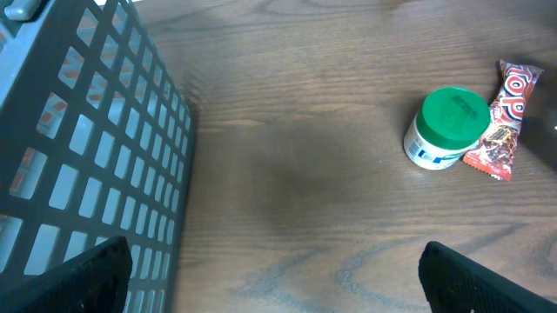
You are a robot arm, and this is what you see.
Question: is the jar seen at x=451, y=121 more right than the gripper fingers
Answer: yes

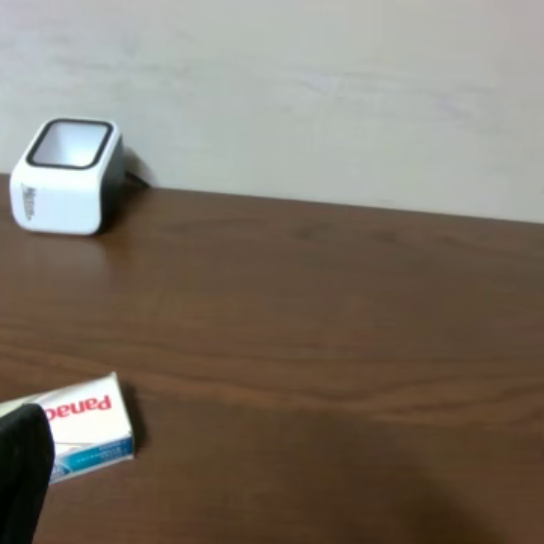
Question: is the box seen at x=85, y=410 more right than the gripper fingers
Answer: no

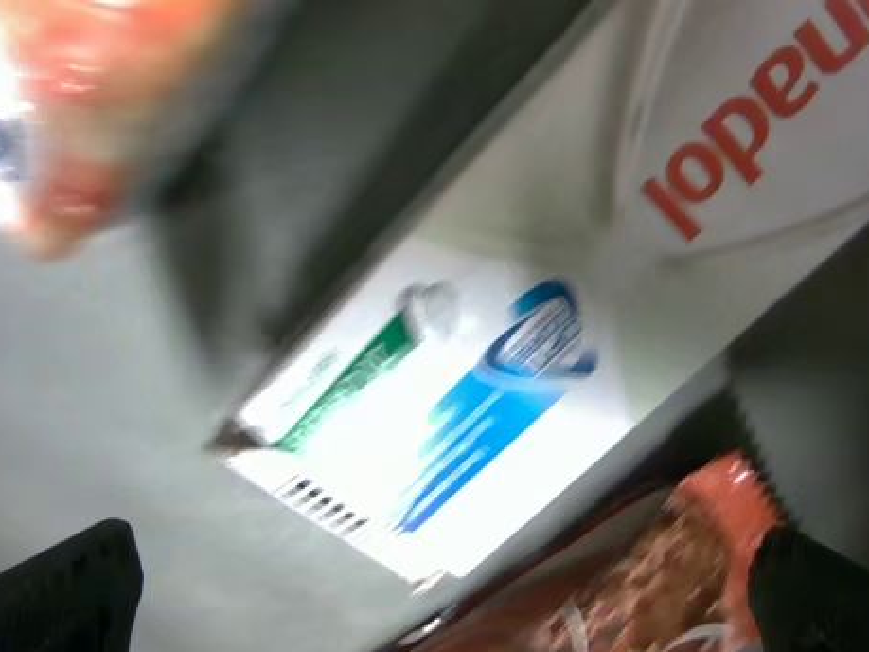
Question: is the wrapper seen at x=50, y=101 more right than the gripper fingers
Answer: no

